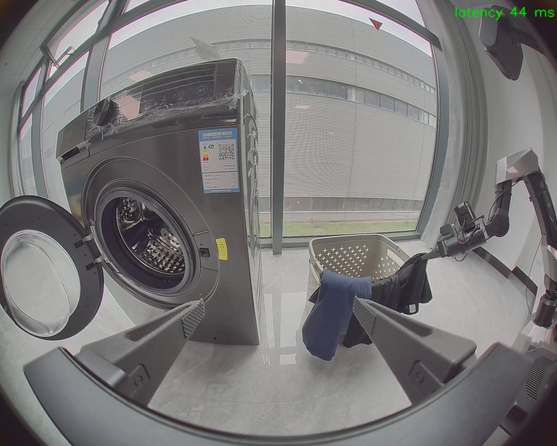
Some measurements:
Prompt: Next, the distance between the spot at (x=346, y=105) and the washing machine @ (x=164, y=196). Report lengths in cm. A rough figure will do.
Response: Approximately 117 cm.

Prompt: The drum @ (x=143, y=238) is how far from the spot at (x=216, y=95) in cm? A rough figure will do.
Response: Approximately 66 cm.

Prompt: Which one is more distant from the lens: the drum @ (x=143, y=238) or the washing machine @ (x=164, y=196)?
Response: The drum.

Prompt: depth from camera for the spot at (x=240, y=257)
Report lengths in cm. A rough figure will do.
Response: Approximately 33 cm.

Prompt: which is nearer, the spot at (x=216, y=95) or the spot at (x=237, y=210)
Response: The spot at (x=216, y=95).

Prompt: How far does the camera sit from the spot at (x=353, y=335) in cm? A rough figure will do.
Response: Approximately 46 cm.

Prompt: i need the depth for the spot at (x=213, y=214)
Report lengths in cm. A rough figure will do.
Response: Approximately 29 cm.

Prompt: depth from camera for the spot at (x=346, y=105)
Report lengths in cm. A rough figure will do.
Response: Approximately 87 cm.

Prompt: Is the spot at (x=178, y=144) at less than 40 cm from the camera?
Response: Yes.

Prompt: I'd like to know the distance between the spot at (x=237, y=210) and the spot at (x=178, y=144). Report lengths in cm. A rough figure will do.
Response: Approximately 16 cm.

